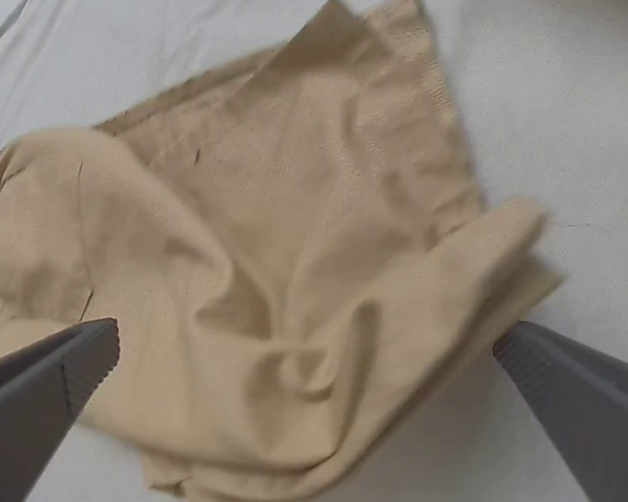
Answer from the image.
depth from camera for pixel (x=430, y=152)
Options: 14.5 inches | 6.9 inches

6.9 inches

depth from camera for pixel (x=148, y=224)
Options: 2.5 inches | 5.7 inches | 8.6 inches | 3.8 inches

8.6 inches

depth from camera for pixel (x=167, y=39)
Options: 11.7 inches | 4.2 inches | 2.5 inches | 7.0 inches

11.7 inches

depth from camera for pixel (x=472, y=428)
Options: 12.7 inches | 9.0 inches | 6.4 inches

6.4 inches

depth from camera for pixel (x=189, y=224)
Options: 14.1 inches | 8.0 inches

8.0 inches

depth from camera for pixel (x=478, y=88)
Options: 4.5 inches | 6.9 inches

6.9 inches

